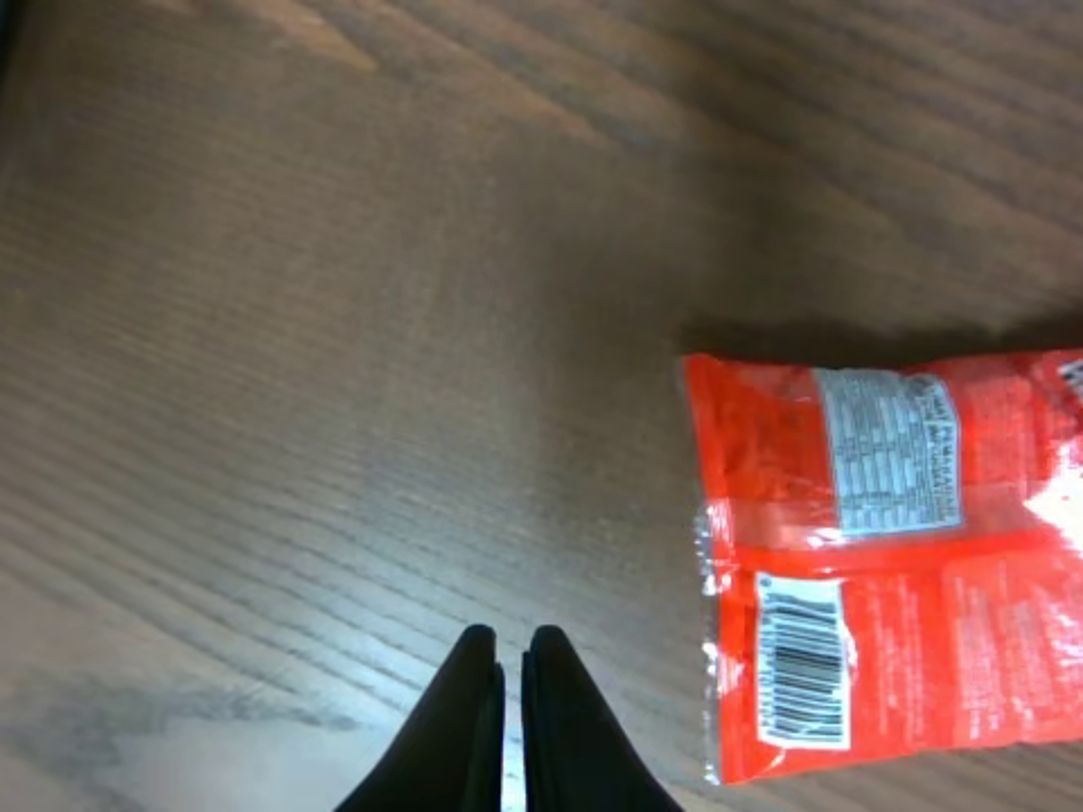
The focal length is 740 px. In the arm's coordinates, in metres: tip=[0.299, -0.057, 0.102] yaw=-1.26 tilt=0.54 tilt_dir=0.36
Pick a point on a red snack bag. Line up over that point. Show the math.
Red snack bag: at (964, 508)
Where the gripper would land: (514, 558)
Error right in the picture ≈ 0.108 m
Error up in the picture ≈ 0.017 m
Picture right, in the arm's axes = (cos(yaw), sin(yaw)) = (cos(-1.26), sin(-1.26)) = (0.306, -0.952)
Picture up, in the arm's axes = (-sin(yaw), cos(yaw)) = (0.952, 0.306)
Move = error right × picture right + error up × picture up = 0.108 × (0.306, -0.952) + 0.017 × (0.952, 0.306) = (0.049, -0.098) m
Target = tip + move = (0.299, -0.057) + (0.049, -0.098) = (0.348, -0.155) m
Distance to move = √(0.049² + (-0.098)²) = 0.110 m
Lined up before moving (within 0.02 m)? 0.110 ≥ 0.02, so no
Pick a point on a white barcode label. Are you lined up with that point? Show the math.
White barcode label: at (804, 677)
Where the gripper would land: (514, 558)
Error right in the picture ≈ 0.072 m
Error up in the picture ≈ -0.025 m
Picture right, in the arm's axes = (cos(yaw), sin(yaw)) = (cos(-1.26), sin(-1.26)) = (0.306, -0.952)
Picture up, in the arm's axes = (-sin(yaw), cos(yaw)) = (0.952, 0.306)
Move = error right × picture right + error up × picture up = 0.072 × (0.306, -0.952) + (-0.025) × (0.952, 0.306) = (-0.002, -0.076) m
Target = tip + move = (0.299, -0.057) + (-0.002, -0.076) = (0.297, -0.133) m
Distance to move = √((-0.002)² + (-0.076)²) = 0.076 m
Lined up (within 0.02 m)? 0.076 ≥ 0.02, so no
